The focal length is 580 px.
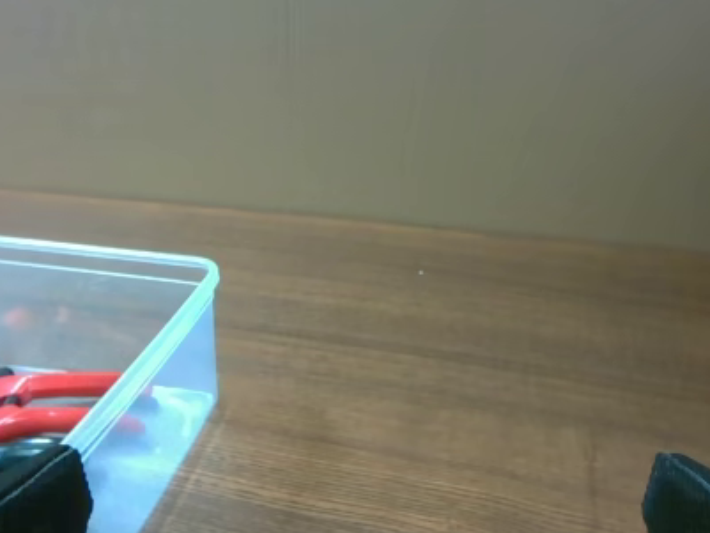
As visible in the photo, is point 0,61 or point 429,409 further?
point 0,61

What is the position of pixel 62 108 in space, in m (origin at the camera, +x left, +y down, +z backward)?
(0.341, -0.184, -0.675)

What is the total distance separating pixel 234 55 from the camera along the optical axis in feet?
1.966

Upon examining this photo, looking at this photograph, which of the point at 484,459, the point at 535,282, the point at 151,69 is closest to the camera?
the point at 484,459

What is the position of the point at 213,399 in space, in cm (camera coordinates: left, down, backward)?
(9.3, 8.8, -38.1)

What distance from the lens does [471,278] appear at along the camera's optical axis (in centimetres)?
53.1

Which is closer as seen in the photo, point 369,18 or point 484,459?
point 484,459

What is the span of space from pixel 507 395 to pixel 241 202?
1.340ft

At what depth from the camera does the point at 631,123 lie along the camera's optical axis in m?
0.543

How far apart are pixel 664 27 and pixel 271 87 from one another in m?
0.379

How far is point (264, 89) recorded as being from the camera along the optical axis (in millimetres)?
609

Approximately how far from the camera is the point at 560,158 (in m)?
0.573

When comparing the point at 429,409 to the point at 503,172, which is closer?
the point at 429,409

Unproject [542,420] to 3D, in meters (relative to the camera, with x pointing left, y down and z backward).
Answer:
(-0.121, 0.099, -0.367)

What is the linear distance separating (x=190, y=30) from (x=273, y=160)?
15.6 cm

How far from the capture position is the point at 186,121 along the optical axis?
646 mm

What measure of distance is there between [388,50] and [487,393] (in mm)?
350

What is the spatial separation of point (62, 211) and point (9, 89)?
15.9 cm

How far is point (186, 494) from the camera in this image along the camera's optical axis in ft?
1.037

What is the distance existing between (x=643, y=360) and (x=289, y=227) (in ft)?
1.222

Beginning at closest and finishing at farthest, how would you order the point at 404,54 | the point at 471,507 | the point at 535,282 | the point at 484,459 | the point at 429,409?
the point at 471,507, the point at 484,459, the point at 429,409, the point at 535,282, the point at 404,54

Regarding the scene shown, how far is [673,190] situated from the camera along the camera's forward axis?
1.846ft

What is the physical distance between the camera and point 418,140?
1.960ft
